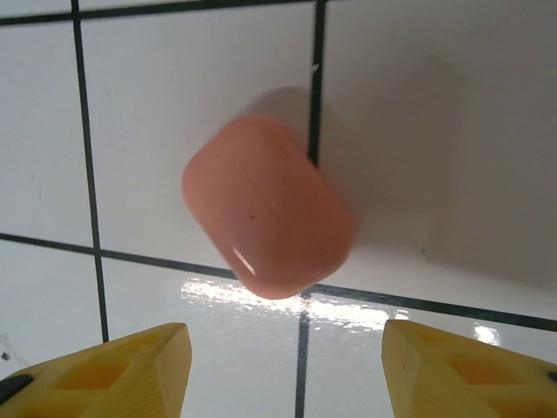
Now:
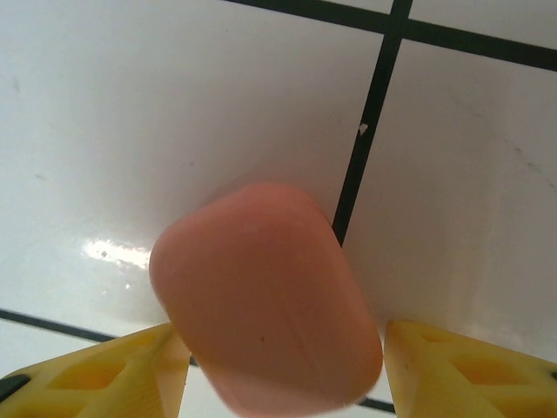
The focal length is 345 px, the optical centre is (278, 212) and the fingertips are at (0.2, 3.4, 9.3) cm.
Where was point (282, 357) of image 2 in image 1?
[269, 230]
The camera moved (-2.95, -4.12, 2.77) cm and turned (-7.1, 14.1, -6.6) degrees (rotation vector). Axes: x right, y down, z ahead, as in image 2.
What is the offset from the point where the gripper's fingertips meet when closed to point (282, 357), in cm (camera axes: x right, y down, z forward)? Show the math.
In image 1: (269, 230)
Lens distortion: small
Without the rotation = (269, 230) rotated by (7.1, -14.1, 6.6) degrees = (182, 181)
Shift in y = 181 - 357 = -176 px
Pixels from centre = 181 - 212 = -31 px
Depth = (focal length * move down - pixels from centre * move ahead) / shift = (345 * (-4.12) - (-31) * 2.77) / (-176) = (-1421.4 - (-85.87)) / (-176) = -1335.53 / (-176) = 7.6 cm
Right of the camera = (x - centre x) * depth / focal length = (282 - 278) * 7.6 / 345 = 0.1 cm
Down from the camera = (y - centre y) * depth / focal length = (357 - 212) * 7.6 / 345 = 3.2 cm
Offset = (right, down, depth) - fingertips = (0.1, 3.2, 7.6) - (0.2, 3.4, 9.3) = (-0.1, -0.2, -1.7) cm
Between the fingers? maybe
